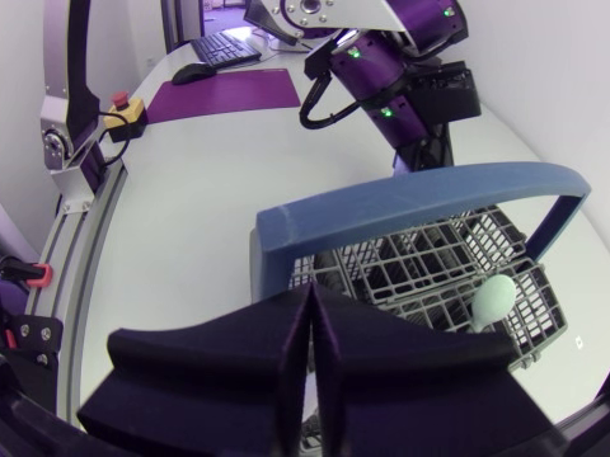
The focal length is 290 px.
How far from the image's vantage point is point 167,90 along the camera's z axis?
617mm

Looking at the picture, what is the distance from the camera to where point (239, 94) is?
58.9 cm

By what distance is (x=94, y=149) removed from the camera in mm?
312

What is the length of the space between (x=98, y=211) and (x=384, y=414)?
1.314 feet

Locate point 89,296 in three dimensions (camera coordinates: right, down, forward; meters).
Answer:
(-0.256, 0.084, 0.267)

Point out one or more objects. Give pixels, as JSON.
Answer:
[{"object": "handle", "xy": [428, 205]}, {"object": "pale utensil", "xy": [492, 302]}]

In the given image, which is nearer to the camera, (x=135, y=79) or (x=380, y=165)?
(x=380, y=165)

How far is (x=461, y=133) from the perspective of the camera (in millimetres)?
542

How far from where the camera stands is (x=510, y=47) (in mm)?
511

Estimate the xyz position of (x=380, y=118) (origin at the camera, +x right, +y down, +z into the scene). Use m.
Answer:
(0.064, -0.093, 0.226)

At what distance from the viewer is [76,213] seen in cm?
29.8

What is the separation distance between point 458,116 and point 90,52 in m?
2.302

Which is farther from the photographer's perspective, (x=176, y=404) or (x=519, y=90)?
(x=519, y=90)

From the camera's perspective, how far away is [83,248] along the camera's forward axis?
270 millimetres

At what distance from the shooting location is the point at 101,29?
1.355 m

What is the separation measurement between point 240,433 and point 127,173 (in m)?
0.482

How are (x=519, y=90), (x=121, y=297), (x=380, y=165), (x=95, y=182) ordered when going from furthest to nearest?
1. (x=519, y=90)
2. (x=380, y=165)
3. (x=95, y=182)
4. (x=121, y=297)

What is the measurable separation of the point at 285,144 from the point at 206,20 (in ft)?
15.274
